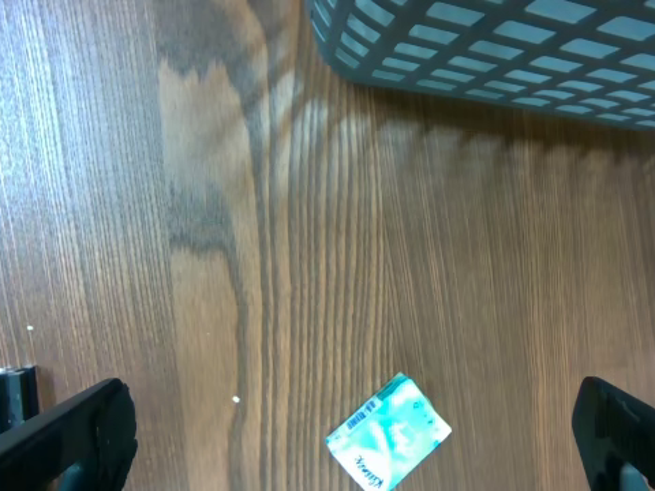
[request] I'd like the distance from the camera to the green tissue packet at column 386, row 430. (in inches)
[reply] 12.0 in or so.
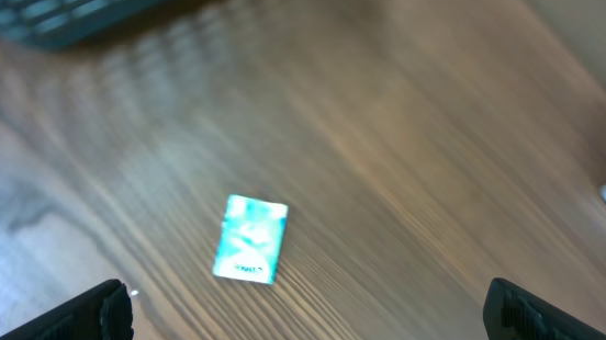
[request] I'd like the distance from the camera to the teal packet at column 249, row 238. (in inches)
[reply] 12.8 in or so.
